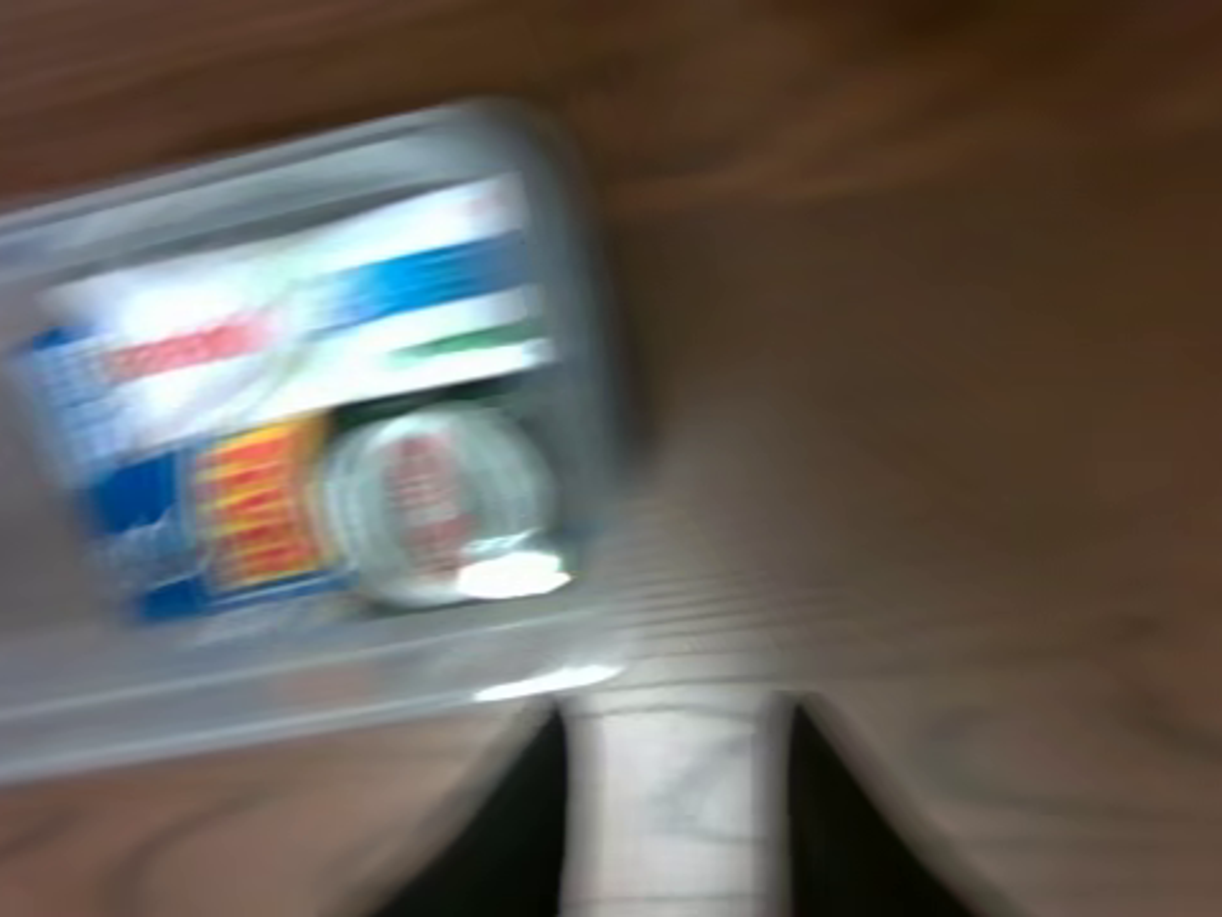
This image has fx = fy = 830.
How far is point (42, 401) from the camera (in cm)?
29.5
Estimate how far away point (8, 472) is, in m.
0.302
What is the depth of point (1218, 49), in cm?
24.0
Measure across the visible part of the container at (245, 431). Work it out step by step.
Actual size ≈ 20.7 cm
Edges: (178, 170), (269, 736)
Size in the image = sqrt((269 - 178)^2 + (736 - 170)^2) = 573 px
